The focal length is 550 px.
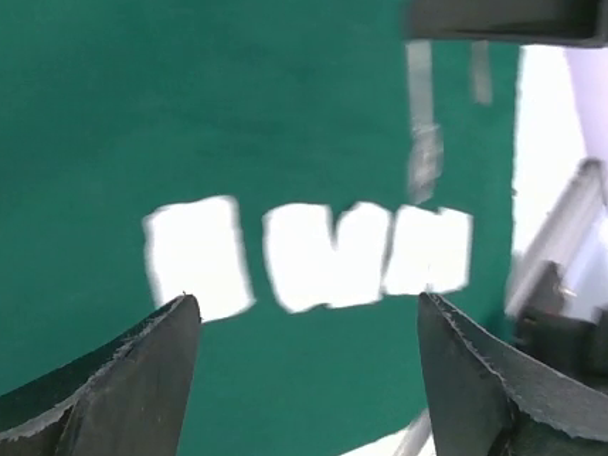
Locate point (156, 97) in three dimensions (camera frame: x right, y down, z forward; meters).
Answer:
(-0.076, -0.068, 0.287)

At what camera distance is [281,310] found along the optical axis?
353 millimetres

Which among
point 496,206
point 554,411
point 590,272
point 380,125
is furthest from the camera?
point 590,272

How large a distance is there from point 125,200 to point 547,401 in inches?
9.48

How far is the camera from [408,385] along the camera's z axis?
1.476 feet

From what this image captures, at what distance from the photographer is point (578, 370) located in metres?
0.512

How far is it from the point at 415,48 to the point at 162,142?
23.7 centimetres

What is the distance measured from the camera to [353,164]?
15.37 inches

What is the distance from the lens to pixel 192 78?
0.300 meters

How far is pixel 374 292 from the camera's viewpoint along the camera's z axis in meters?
0.414

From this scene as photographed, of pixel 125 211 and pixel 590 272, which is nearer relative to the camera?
pixel 125 211

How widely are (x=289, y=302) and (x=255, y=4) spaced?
7.23 inches

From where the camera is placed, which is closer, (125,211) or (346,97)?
(125,211)

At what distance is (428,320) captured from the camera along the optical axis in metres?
0.133

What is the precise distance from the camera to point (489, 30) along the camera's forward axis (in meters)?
0.212

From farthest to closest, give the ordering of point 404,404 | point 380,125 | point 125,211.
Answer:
point 404,404 → point 380,125 → point 125,211

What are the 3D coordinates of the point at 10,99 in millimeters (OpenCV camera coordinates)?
(-126, -55, 242)

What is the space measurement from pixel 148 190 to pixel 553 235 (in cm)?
50.8

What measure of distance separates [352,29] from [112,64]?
179 mm

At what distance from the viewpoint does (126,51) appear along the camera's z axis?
0.903ft

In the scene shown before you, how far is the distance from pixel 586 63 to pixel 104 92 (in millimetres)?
591

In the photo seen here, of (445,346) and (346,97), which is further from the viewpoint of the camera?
(346,97)

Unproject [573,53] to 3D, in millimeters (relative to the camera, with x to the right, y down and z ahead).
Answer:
(327, -213, 642)
